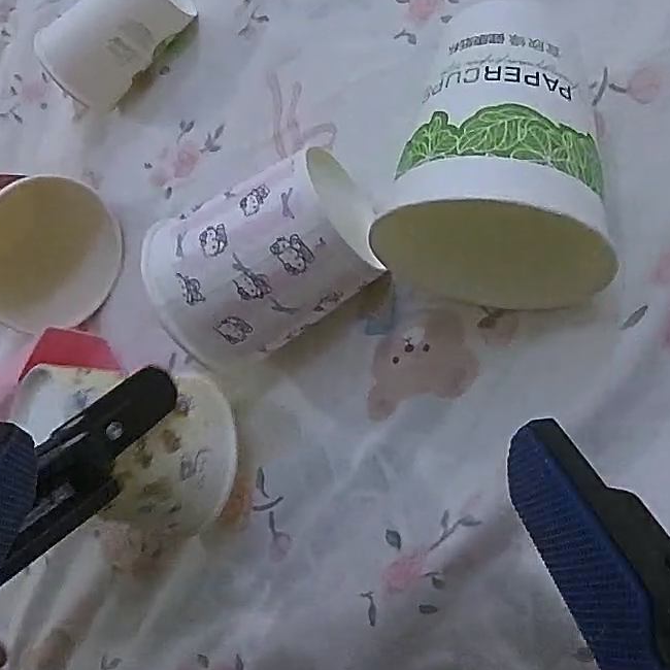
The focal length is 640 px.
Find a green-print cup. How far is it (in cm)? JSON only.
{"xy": [494, 216], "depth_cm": 15.5}
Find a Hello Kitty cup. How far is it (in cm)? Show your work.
Pixel: (236, 277)
Opposite edges: (227, 189), (301, 332)
Apparent size = √((301 - 227)² + (332 - 189)²) = 161 px
True size ≈ 5.7 cm
Depth = focal length · true size / apparent size = 640 · 5.7 / 161 = 22.7 cm
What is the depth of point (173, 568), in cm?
26.1
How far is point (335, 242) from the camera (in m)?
0.205
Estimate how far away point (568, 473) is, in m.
0.091
